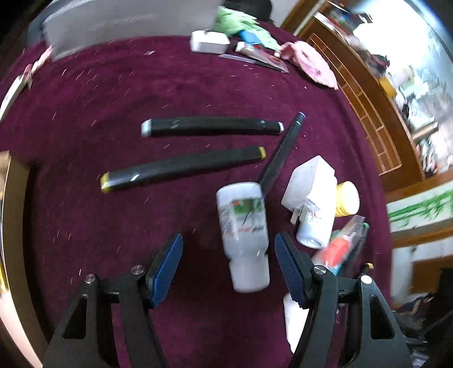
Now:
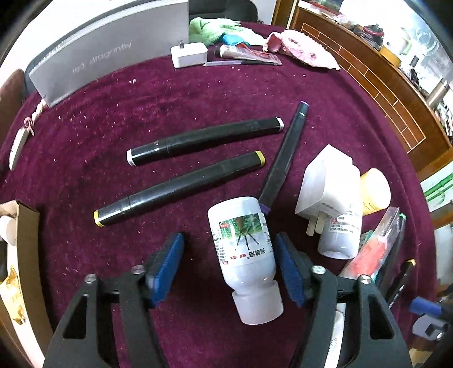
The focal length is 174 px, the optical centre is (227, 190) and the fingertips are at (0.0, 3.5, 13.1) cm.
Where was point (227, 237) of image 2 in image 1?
[235, 213]
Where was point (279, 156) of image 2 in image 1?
[276, 156]
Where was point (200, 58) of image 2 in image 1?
[220, 49]
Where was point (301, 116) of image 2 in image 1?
[298, 125]
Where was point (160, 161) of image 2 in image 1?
[173, 137]
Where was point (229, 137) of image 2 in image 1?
[239, 130]
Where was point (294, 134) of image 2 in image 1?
[290, 139]
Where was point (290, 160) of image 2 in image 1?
[284, 160]
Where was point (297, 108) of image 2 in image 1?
[295, 117]
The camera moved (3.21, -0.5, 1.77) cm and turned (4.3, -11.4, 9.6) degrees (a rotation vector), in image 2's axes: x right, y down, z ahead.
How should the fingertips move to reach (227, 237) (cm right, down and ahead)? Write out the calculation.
Match in image 1: (235, 213)
Lens distortion: small
With the camera's turn undone = (235, 213) rotated by (-4.3, 11.4, -9.6) degrees = (276, 223)
Disparity in x = 276 - 227 = 49 px
Pixels from centre = 276 - 227 = 49 px
Depth = (focal length * move right - pixels from centre * move ahead) / disparity = (174 * 3.21 - 49 * 1.77) / 49 = (558.54 - 86.73) / 49 = 471.81 / 49 = 9.6 cm
Right of the camera = (x - centre x) * depth / focal length = (227 - 227) * 9.6 / 174 = 0.0 cm
Down from the camera = (y - centre y) * depth / focal length = (237 - 190) * 9.6 / 174 = 2.6 cm
Offset = (right, down, depth) - fingertips = (0.0, 2.6, 9.6) - (0.0, 3.5, 13.1) = (0.0, -0.9, -3.5) cm
Is that point where the fingertips would close? maybe
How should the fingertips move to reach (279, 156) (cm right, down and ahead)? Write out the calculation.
Match in image 1: (276, 156)
Lens distortion: small
With the camera's turn undone = (276, 156) rotated by (-4.3, 11.4, -9.6) degrees = (309, 156)
Disparity in x = 309 - 279 = 30 px
Pixels from centre = 309 - 227 = 82 px
Depth = (focal length * move right - pixels from centre * move ahead) / disparity = (174 * 3.21 - 82 * 1.77) / 30 = (558.54 - 145.14) / 30 = 413.4 / 30 = 13.8 cm
Right of the camera ≈ 4.3 cm
Down from the camera ≈ -2.8 cm
Offset = (right, down, depth) - fingertips = (4.3, -2.8, 13.8) - (0.0, 3.5, 13.1) = (4.3, -6.3, 0.7) cm
Is that point where the fingertips would close? no
